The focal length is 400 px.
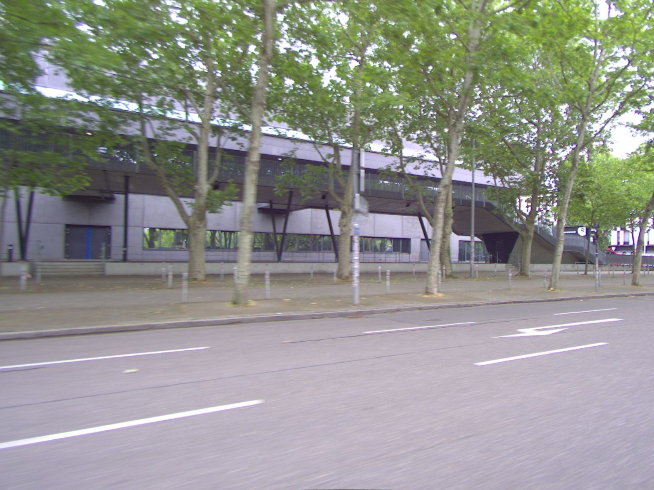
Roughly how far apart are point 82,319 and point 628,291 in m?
21.4

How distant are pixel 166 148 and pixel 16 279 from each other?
819cm

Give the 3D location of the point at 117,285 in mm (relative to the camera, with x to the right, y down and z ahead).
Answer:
(-7978, 1478, 15896)

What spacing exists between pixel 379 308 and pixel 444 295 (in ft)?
12.2

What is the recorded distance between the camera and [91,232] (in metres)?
32.5

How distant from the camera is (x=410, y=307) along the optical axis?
1219cm

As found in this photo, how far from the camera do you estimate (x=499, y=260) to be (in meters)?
35.4

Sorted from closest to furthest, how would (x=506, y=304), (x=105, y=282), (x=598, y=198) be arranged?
(x=506, y=304), (x=105, y=282), (x=598, y=198)

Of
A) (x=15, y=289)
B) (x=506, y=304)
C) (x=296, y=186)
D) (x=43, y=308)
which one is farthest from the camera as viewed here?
(x=296, y=186)

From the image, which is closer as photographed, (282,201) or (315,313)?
(315,313)

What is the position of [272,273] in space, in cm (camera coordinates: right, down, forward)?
(-309, 160, 2335)

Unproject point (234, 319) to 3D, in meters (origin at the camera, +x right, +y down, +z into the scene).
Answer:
(-2.27, 1.75, 10.01)

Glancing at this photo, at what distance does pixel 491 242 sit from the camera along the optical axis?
41.4 meters

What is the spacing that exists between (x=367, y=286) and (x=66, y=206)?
26214 mm

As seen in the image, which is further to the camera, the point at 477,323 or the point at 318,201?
the point at 318,201

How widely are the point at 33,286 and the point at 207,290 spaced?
6.07 m

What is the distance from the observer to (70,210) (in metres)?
31.9

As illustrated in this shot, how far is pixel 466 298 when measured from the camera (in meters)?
13.8

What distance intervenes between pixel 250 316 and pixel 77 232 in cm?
2796

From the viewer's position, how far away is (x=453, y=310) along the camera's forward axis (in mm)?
10878

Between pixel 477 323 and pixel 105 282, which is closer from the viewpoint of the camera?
pixel 477 323

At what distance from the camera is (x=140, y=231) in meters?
33.9

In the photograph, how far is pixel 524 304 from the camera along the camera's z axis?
12577 mm
